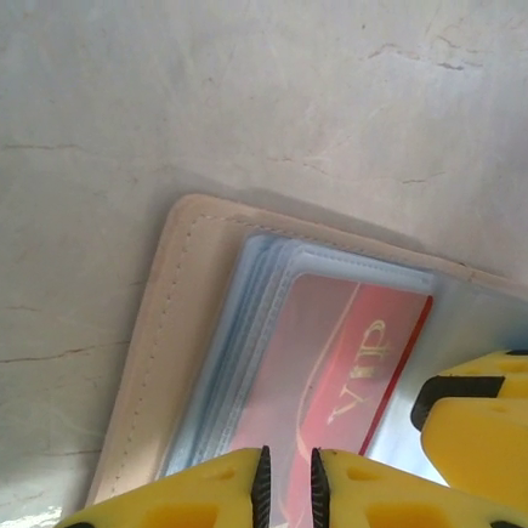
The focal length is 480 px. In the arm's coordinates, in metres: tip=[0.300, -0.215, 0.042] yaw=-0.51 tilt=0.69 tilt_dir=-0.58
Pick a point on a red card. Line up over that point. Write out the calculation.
Red card: at (331, 365)
Spot straight below the gripper: (240, 423)
Gap right in the image ≈ 0.027 m
Gap up in the image ≈ 0.003 m
Image right, in the arm's axes = (cos(yaw), sin(yaw)) = (cos(-0.51), sin(-0.51)) = (0.873, -0.488)
Image up, in the arm's axes = (-sin(yaw), cos(yaw)) = (0.488, 0.873)
Move = gap right · image right + gap up · image up = 0.027 · (0.873, -0.488) + 0.003 · (0.488, 0.873) = (0.025, -0.011) m
New position = tip + move = (0.300, -0.215) + (0.025, -0.011) = (0.325, -0.226) m
Distance to move = √(0.025² + (-0.011)²) = 0.027 m
Already lined up (within 0.02 m)? 0.027 ≥ 0.02, so no
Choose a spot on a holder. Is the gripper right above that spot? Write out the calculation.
Holder: at (164, 329)
Spot straight below the gripper: (240, 423)
Gap right in the image ≈ -0.012 m
Gap up in the image ≈ 0.027 m
Image right, in the arm's axes = (cos(yaw), sin(yaw)) = (cos(-0.51), sin(-0.51)) = (0.873, -0.488)
Image up, in the arm's axes = (-sin(yaw), cos(yaw)) = (0.488, 0.873)
Move = gap right · image right + gap up · image up = -0.012 · (0.873, -0.488) + 0.027 · (0.488, 0.873) = (0.003, 0.029) m
New position = tip + move = (0.300, -0.215) + (0.003, 0.029) = (0.303, -0.186) m
Distance to move = √(0.003² + 0.029²) = 0.029 m
Lined up (within 0.02 m)? 0.029 ≥ 0.02, so no
